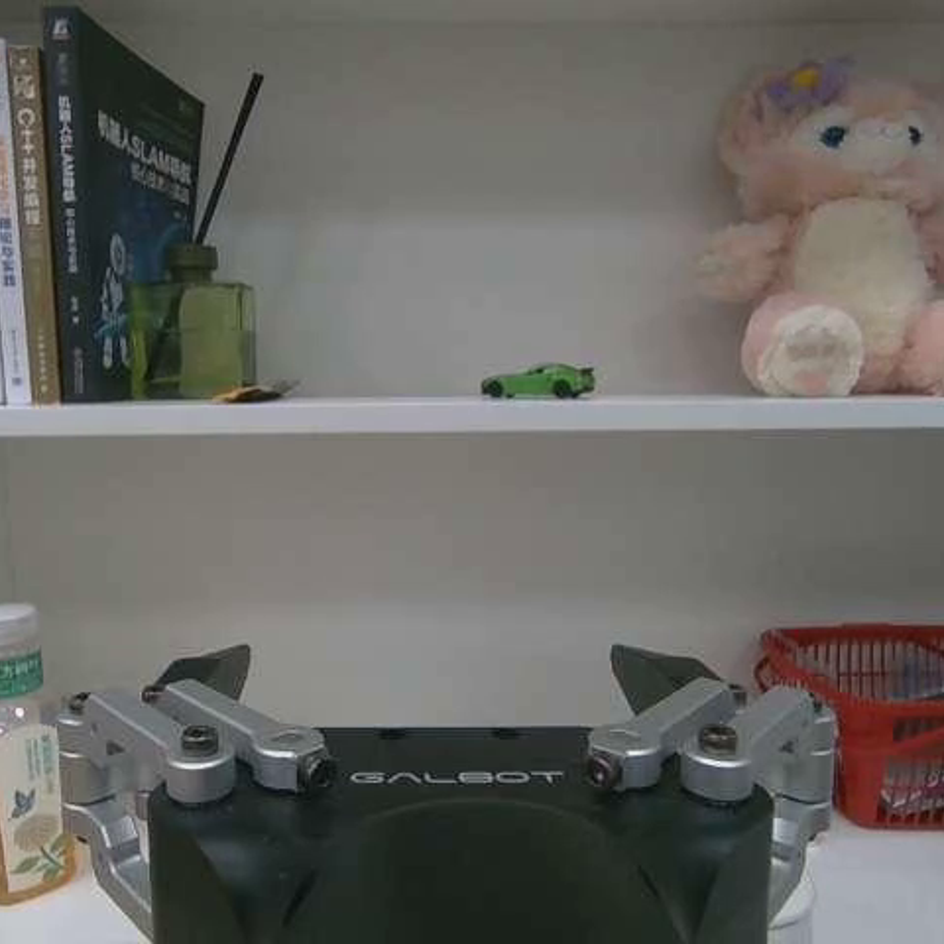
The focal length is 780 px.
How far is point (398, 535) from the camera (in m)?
0.74
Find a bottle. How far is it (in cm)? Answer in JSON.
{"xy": [24, 846], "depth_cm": 53.1}
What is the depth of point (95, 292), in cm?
53.1
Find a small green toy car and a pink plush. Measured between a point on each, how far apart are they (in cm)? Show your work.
Small green toy car: at (561, 382), depth: about 53.9 cm
Pink plush: at (850, 166), depth: about 58.6 cm
Offset in the image plane: about 28.9 cm
Depth offset = 58.6 - 53.9 = 4.7 cm
Distance = sqrt(offset in the image plane^2 + depth offset^2) = sqrt(28.9^2 + 4.7^2) = 29.3 cm
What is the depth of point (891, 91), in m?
0.59
